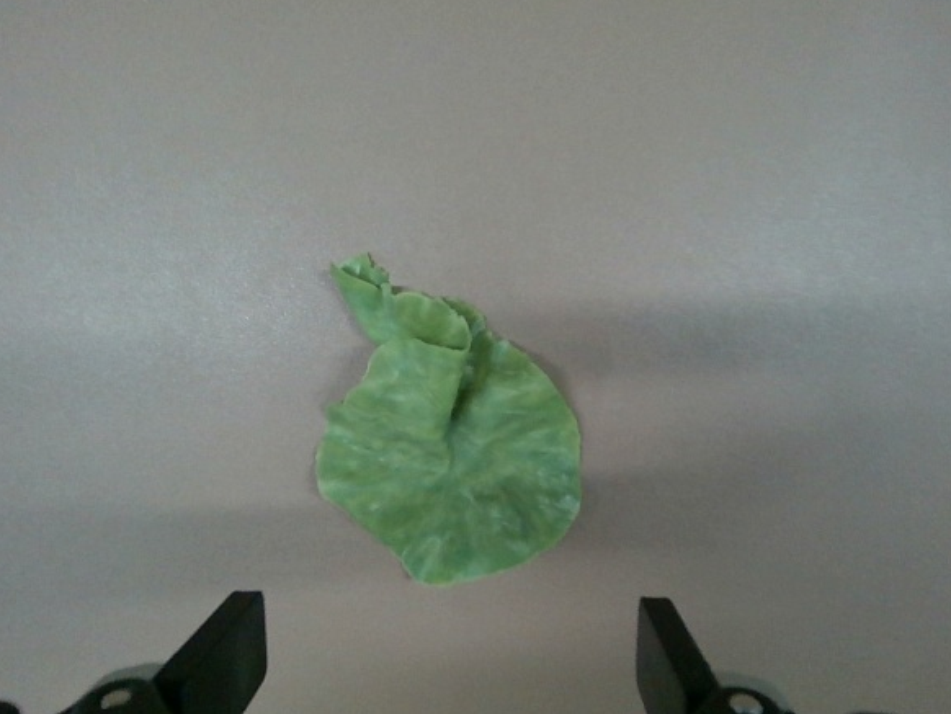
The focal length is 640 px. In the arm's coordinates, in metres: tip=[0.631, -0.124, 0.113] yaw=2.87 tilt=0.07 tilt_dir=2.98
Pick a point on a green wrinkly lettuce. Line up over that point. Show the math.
Green wrinkly lettuce: pixel (451, 450)
Spot straight below the gripper: (450, 509)
Offset right in the picture ~ 0.002 m
Offset up in the picture ~ 0.027 m
Picture right, in the arm's axes = (cos(yaw), sin(yaw)) = (cos(2.87), sin(2.87)) = (-0.963, 0.268)
Picture up, in the arm's axes = (-sin(yaw), cos(yaw)) = (-0.268, -0.963)
Move = offset right * picture right + offset up * picture up = 0.002 * (-0.963, 0.268) + 0.027 * (-0.268, -0.963) = (-0.009, -0.025) m
Target = tip + move = (0.631, -0.124) + (-0.009, -0.025) = (0.622, -0.149) m
Length of the move = sqrt((-0.009)**2 + (-0.025)**2) = 0.027 m
Lined up to begin with (within 0.02 m)? 0.027 >= 0.02, so no
